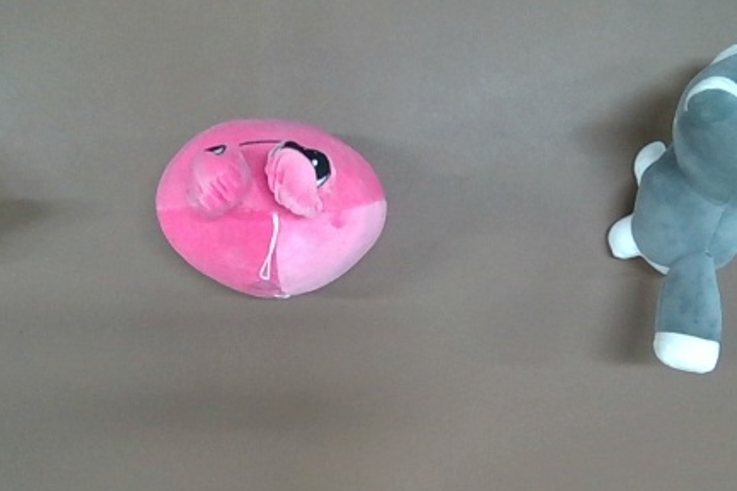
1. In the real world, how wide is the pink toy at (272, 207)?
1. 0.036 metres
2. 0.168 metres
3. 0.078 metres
2.
